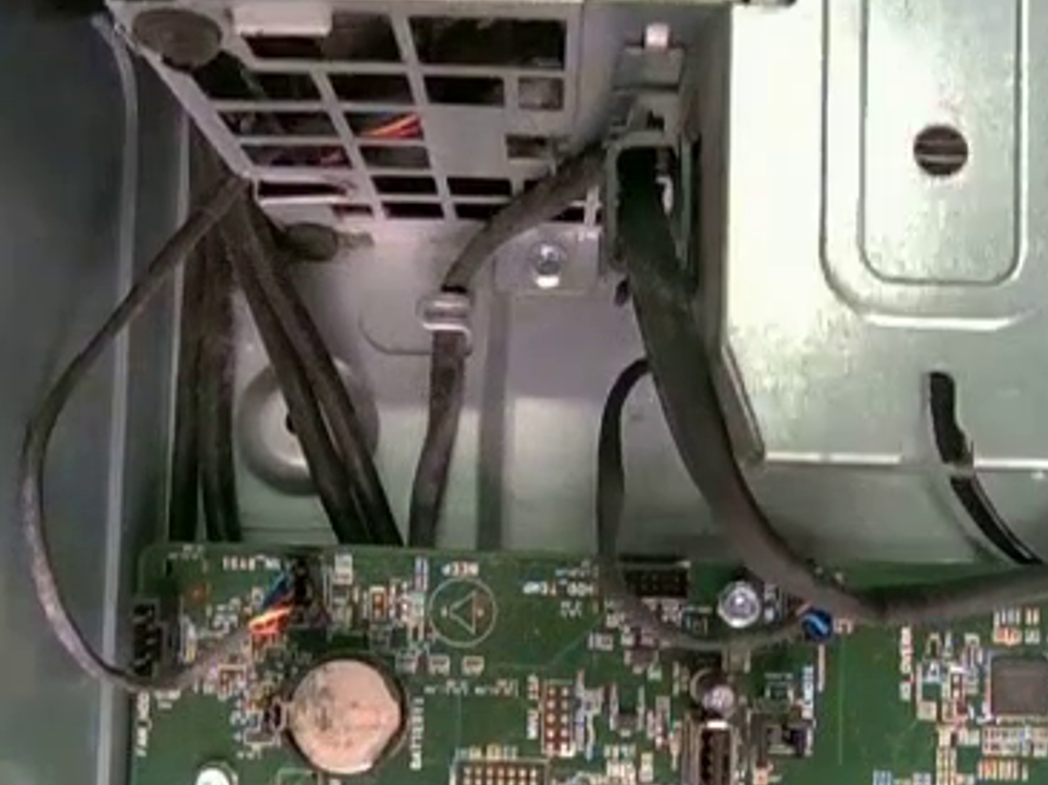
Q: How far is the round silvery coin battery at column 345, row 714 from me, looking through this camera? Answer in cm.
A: 20 centimeters
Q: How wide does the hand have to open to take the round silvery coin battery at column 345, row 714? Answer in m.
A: 0.02 meters
